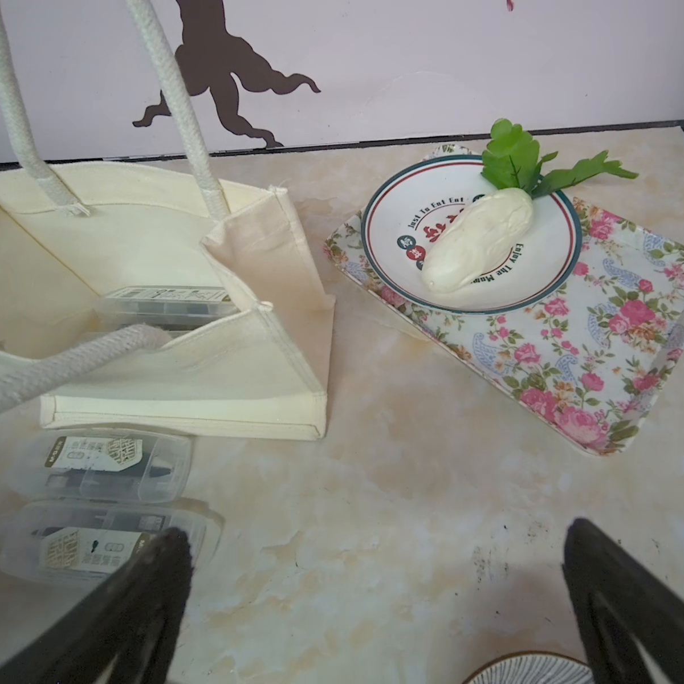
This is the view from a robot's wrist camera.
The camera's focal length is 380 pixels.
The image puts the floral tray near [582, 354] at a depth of 310 mm.
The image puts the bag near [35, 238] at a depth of 284 mm.
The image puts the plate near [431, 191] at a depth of 409 mm.
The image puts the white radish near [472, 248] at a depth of 315 mm.
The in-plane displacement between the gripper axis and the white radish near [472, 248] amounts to 76 mm to the right and 3 mm up.
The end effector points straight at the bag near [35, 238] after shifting 256 mm to the left and 17 mm up.
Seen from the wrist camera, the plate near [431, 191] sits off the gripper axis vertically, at 28 mm up.
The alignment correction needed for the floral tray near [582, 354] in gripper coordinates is 164 mm to the right and 68 mm down.
